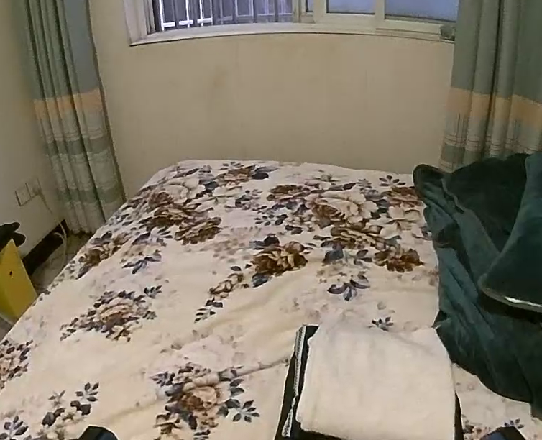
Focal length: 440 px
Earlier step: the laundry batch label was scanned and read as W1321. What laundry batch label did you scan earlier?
W1321
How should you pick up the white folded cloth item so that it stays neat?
Support it from underneath and lift it slowly while keeping it level so that it doesn't unfold.
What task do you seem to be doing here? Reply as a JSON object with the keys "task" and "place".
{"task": "folding or tidying cloth items", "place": "bed"}
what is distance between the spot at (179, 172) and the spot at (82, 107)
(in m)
~0.6m.
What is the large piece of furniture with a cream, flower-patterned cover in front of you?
A bed
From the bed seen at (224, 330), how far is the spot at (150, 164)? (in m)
~1.3m.
